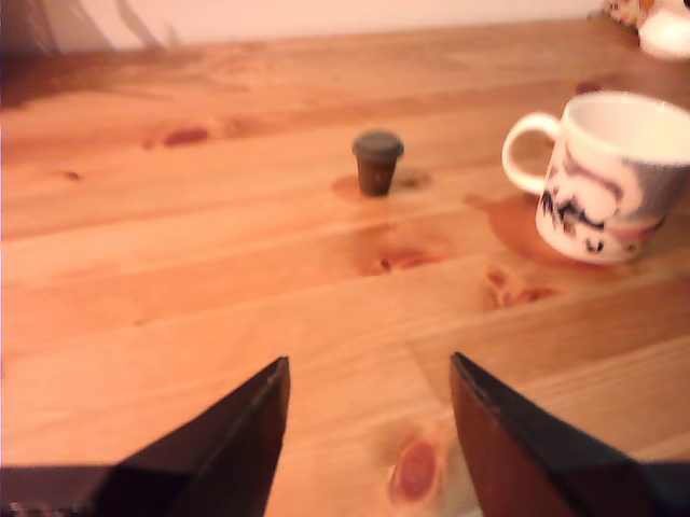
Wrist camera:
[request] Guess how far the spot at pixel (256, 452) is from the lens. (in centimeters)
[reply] Approx. 9.9 centimetres.
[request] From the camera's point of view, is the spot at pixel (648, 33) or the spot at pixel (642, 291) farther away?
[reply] The spot at pixel (648, 33).
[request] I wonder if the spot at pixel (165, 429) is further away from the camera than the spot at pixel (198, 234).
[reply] No.
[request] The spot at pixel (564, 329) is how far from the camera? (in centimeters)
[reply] Approx. 27.2 centimetres.
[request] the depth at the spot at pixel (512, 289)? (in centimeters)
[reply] Approx. 29.3 centimetres.
